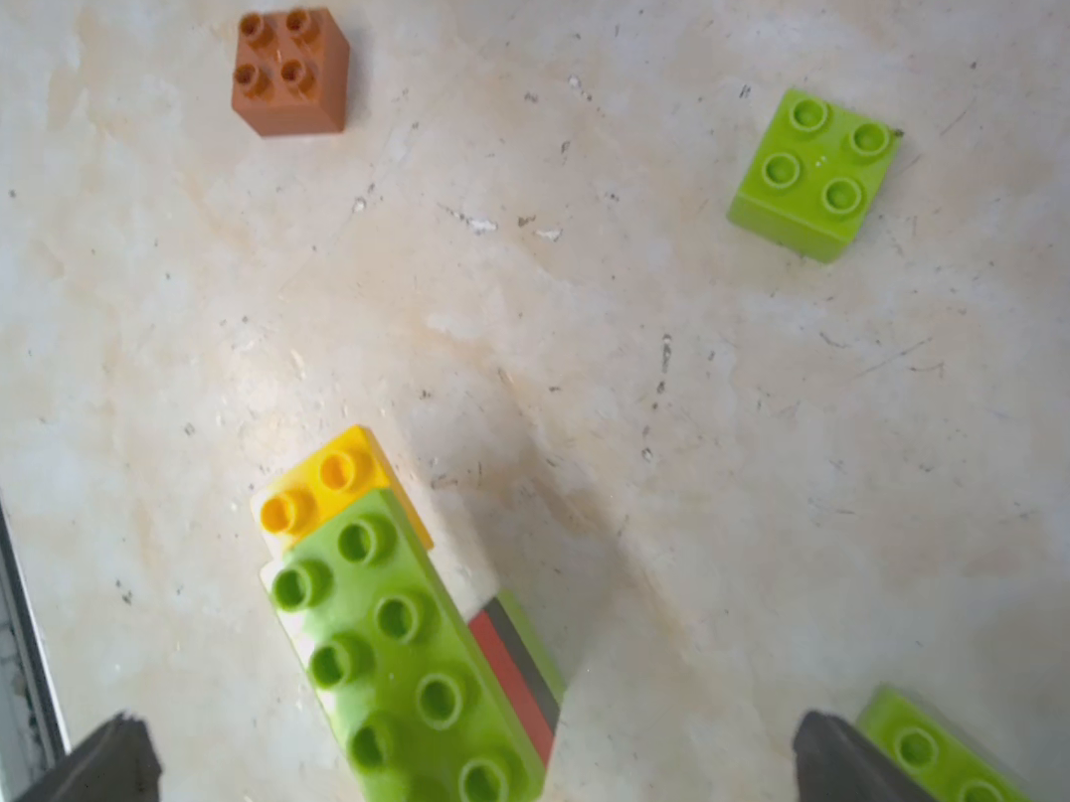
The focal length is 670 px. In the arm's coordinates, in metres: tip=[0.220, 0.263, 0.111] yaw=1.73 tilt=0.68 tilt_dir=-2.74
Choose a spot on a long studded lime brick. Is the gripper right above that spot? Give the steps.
Long studded lime brick: pixel (426, 726)
Spot straight below the gripper: (547, 614)
Gap right in the image ≈ -0.017 m
Gap up in the image ≈ -0.009 m
Image right, in the arm's axes = (cos(yaw), sin(yaw)) = (cos(1.73), sin(1.73)) = (-0.159, 0.987)
Image up, in the arm's axes = (-sin(yaw), cos(yaw)) = (-0.987, -0.159)
Move = gap right × image right + gap up × image up = -0.017 × (-0.159, 0.987) + (-0.009) × (-0.987, -0.159) = (0.012, -0.015) m
Goal = tip + move = (0.220, 0.263) + (0.012, -0.015) = (0.232, 0.248) m
Distance to move = √(0.012² + (-0.015)²) = 0.019 m
Lined up (within 0.02 m)? 0.019 < 0.02, so yes
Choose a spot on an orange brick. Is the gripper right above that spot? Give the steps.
Orange brick: pixel (293, 52)
Spot straight below the gripper: (547, 614)
Gap right in the image ≈ -0.078 m
Gap up in the image ≈ 0.163 m
Image right, in the arm's axes = (cos(yaw), sin(yaw)) = (cos(1.73), sin(1.73)) = (-0.159, 0.987)
Image up, in the arm's axes = (-sin(yaw), cos(yaw)) = (-0.987, -0.159)
Move = gap right × image right + gap up × image up = -0.078 × (-0.159, 0.987) + 0.163 × (-0.987, -0.159) = (-0.148, -0.103) m
Goal = tip + move = (0.220, 0.263) + (-0.148, -0.103) = (0.072, 0.160) m
Distance to move = √((-0.148)² + (-0.103)²) = 0.180 m
Lined up (within 0.02 m)? 0.180 ≥ 0.02, so no
